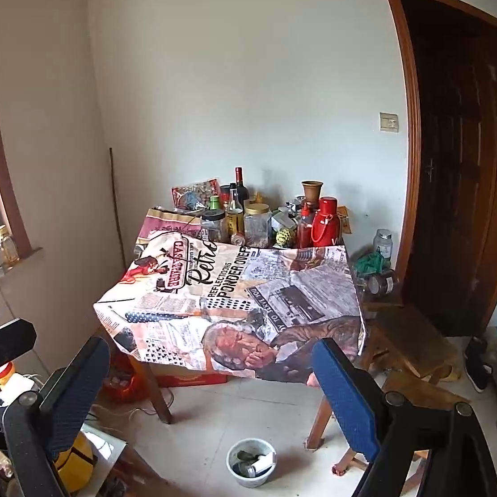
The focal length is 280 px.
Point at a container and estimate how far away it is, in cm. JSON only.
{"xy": [212, 232], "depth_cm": 100.7}
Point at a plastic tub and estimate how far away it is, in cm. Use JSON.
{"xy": [252, 445], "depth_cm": 87.4}
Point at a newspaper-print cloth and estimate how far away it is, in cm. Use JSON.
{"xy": [195, 304], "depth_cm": 75.2}
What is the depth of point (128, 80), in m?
1.112
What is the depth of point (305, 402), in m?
1.139
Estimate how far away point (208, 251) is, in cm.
101.7
